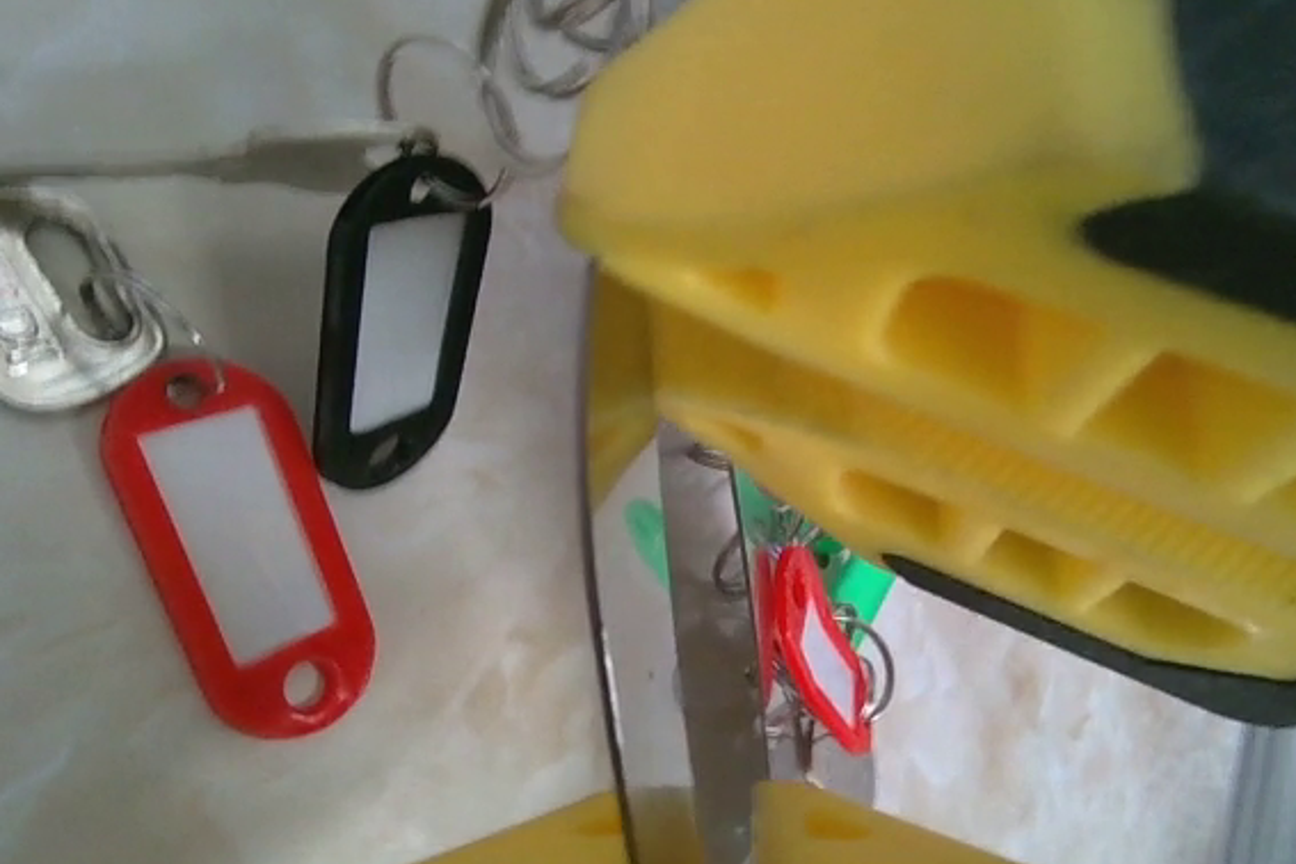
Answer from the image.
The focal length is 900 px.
- Would the black tag @ (408,236) survive a crop that discards the right half of the image?
- Yes
- Would nudging the red-tagged key @ (206,453) leftward in the camera's view give it more room from the black tag @ (408,236)?
- Yes
